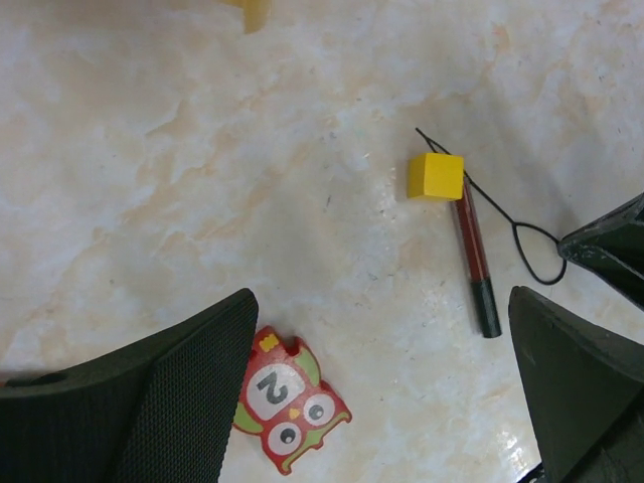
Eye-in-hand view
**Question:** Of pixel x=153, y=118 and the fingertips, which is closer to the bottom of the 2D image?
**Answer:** the fingertips

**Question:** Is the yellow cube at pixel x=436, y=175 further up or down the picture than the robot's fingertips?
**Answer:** up

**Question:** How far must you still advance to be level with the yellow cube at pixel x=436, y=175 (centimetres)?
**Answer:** 11.0 centimetres

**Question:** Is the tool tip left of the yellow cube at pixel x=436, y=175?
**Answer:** yes

